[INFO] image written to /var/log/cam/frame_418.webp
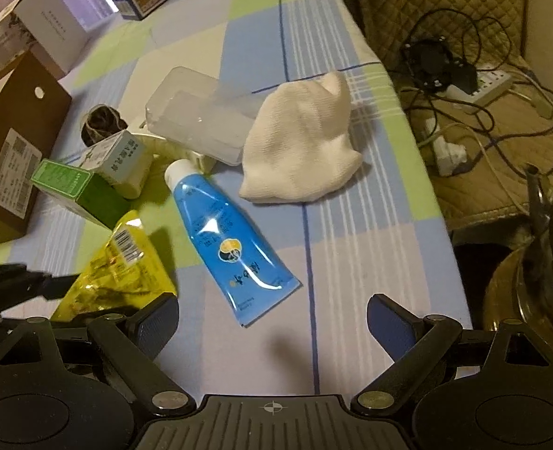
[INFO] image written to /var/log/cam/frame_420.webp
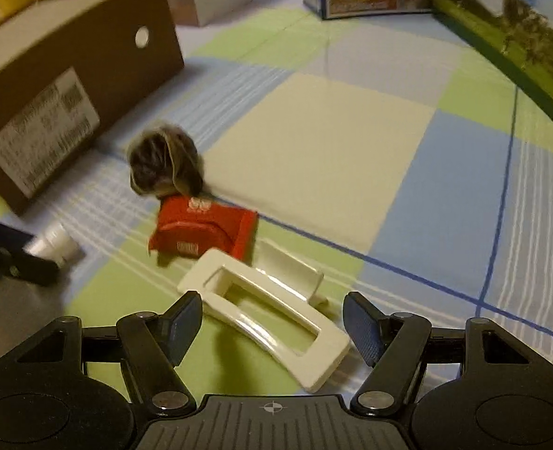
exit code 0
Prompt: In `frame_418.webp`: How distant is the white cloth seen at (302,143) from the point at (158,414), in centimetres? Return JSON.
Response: {"result_cm": 20.7}

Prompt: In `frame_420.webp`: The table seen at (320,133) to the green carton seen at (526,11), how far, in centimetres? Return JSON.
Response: {"result_cm": 26.9}

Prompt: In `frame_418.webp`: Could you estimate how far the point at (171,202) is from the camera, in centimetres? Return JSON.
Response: {"result_cm": 29.7}

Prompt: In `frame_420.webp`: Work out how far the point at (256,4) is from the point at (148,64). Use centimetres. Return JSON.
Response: {"result_cm": 27.4}

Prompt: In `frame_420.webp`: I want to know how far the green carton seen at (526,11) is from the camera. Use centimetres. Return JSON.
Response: {"result_cm": 24.3}

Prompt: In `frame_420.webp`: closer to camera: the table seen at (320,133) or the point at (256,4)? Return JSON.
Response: {"result": "table seen at (320,133)"}

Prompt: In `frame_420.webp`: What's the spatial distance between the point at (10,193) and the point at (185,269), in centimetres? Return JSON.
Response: {"result_cm": 17.9}

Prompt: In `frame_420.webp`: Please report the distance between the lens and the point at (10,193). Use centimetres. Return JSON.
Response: {"result_cm": 23.4}

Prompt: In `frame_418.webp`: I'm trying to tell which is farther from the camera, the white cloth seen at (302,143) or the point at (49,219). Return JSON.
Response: {"result": "point at (49,219)"}

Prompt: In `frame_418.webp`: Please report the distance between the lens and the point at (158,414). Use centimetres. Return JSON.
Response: {"result_cm": 5.4}

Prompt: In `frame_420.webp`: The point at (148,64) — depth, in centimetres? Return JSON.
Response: {"result_cm": 31.6}

